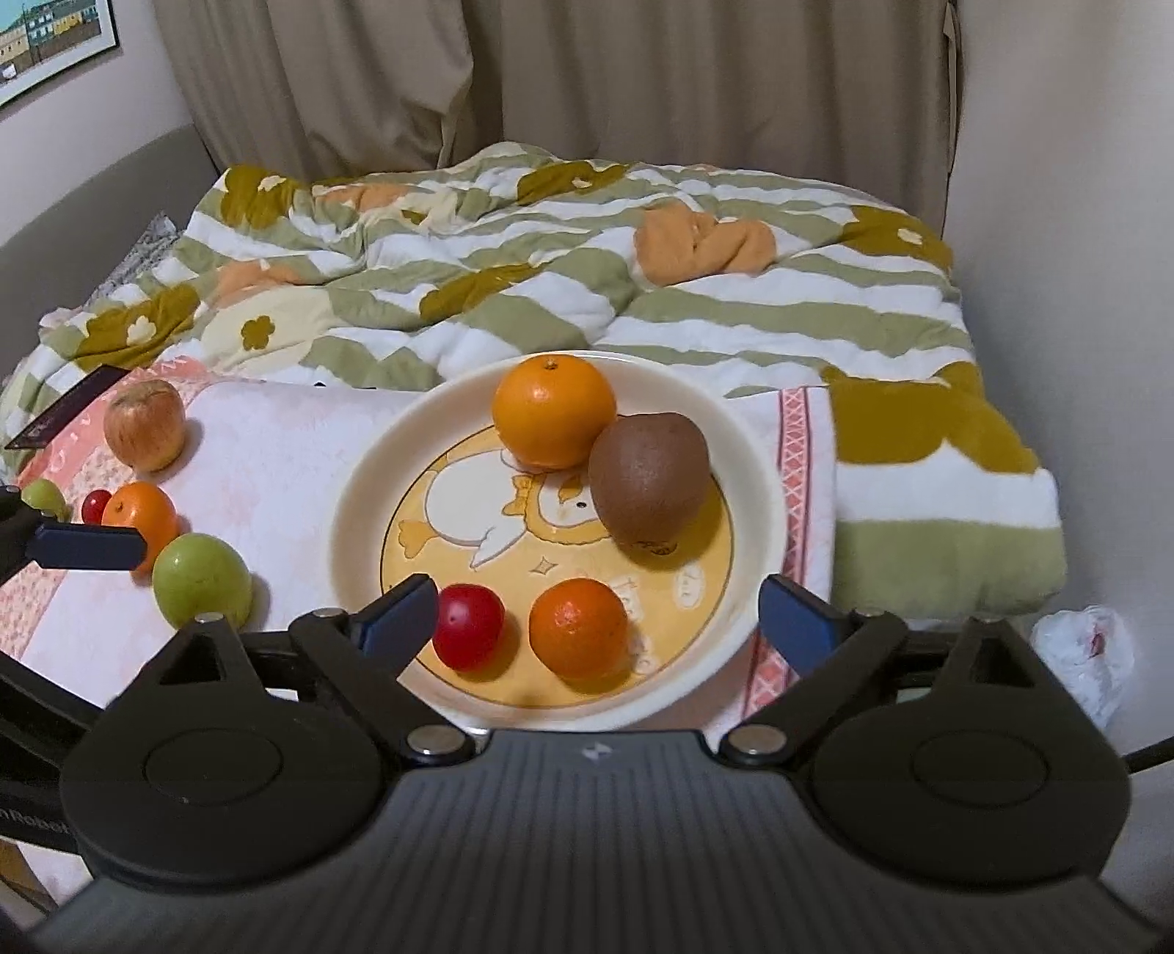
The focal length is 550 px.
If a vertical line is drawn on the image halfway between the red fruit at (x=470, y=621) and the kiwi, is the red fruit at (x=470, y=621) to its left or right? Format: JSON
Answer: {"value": "left"}
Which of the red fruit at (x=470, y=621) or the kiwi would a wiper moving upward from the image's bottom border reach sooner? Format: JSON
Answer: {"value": "the red fruit"}
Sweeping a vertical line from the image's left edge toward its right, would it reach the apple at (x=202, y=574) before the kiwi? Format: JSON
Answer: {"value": "yes"}
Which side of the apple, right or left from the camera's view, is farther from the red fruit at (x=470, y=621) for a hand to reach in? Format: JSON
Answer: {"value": "left"}
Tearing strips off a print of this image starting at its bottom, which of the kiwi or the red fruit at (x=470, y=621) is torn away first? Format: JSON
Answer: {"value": "the red fruit"}
